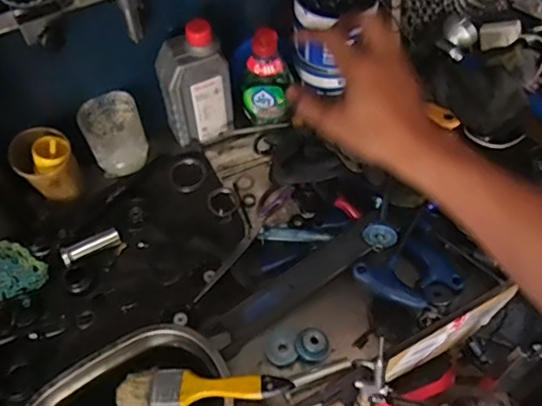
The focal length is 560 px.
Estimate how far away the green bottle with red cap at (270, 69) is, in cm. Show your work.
Edge pixels: (272, 28), (262, 124)
True size ≈ 12.5 cm
Size in pixels = √((272 − 262)² + (124 − 28)²) = 97 px
Depth = focal length × true size ÷ size in pixels = 560 × 12.5 ÷ 97 = 72.2 cm
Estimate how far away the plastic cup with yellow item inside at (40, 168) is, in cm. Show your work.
Edge pixels: (9, 163), (78, 164)
True size ≈ 8.4 cm
Size in pixels = √((78 − 9)² + (164 − 163)²) = 69 px
Depth = focal length × true size ÷ size in pixels = 560 × 8.4 ÷ 69 = 68.2 cm
